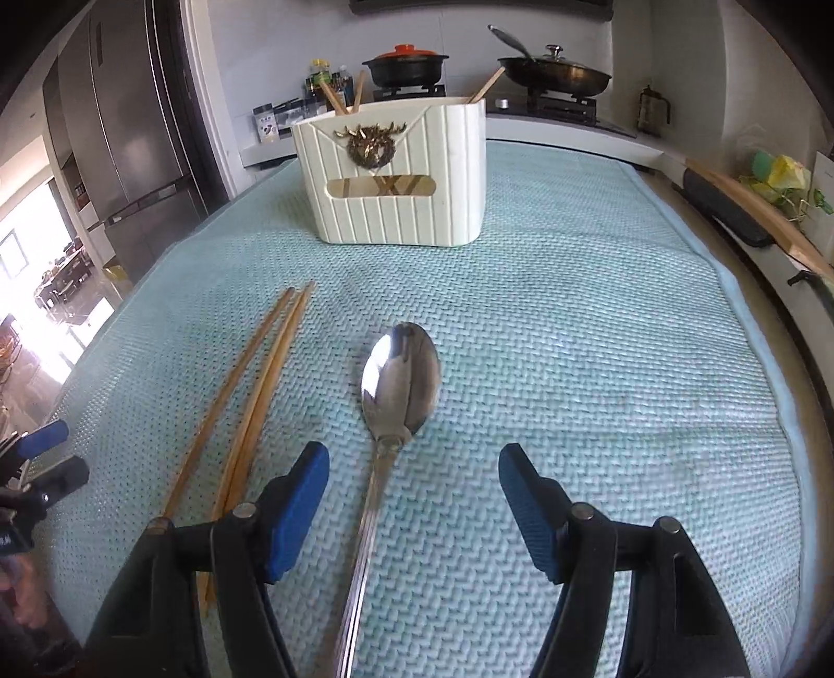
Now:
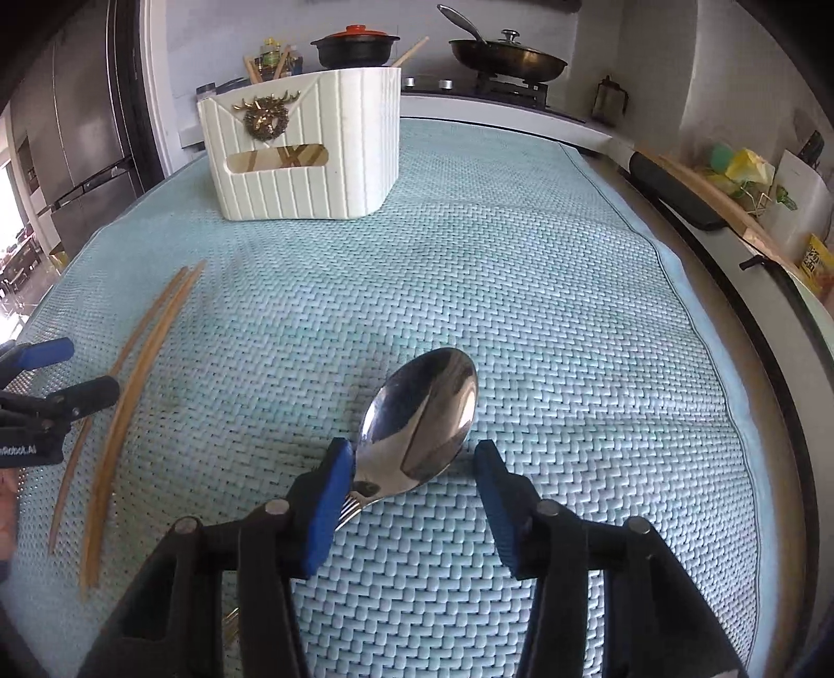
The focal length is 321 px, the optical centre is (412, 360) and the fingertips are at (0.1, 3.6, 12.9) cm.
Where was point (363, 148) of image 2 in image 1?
[467, 180]
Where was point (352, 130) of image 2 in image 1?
[458, 162]
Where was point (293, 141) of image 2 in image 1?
[400, 171]
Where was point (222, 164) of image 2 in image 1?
[323, 189]
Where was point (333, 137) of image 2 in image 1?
[441, 169]
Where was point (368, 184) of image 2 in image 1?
[471, 214]
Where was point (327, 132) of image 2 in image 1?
[434, 163]
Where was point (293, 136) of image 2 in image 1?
[400, 166]
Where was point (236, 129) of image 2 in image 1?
[338, 155]
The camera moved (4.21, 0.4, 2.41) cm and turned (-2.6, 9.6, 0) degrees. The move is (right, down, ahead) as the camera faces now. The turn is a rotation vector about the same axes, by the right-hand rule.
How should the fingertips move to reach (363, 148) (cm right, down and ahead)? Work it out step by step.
Match in image 1: (467, 180)
Lens distortion: too large to triangulate
Estimated depth ≈ 19.3 cm
Right of the camera ≈ -3.6 cm
Down from the camera ≈ -15.3 cm
From the fingertips = (right, down, depth) - fingertips = (-3.6, -15.3, 19.3) - (0.1, 3.6, 12.9) = (-3.7, -18.9, 6.4) cm
Is that point where the fingertips would close? no
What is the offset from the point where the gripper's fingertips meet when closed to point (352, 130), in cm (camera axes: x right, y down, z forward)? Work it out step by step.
Match in image 1: (458, 162)
Lens distortion: too large to triangulate
Estimated depth ≈ 17.8 cm
Right of the camera ≈ -4.2 cm
Down from the camera ≈ -16.0 cm
From the fingertips = (right, down, depth) - fingertips = (-4.2, -16.0, 17.8) - (0.1, 3.6, 12.9) = (-4.3, -19.6, 4.9) cm
Is that point where the fingertips would close? no
